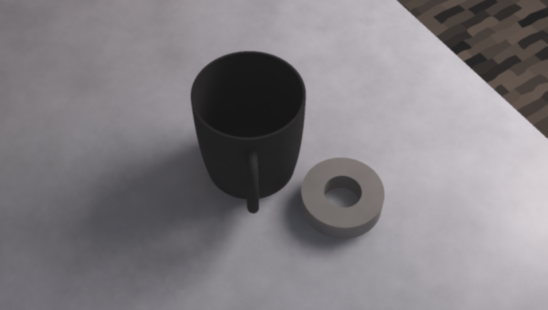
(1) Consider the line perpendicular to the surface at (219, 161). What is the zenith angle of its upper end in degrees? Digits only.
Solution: 88
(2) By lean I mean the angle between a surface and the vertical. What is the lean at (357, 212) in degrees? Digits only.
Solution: 90
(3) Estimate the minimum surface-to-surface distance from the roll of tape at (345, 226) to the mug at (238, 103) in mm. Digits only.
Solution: 12
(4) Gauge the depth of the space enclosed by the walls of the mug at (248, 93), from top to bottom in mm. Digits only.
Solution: 93
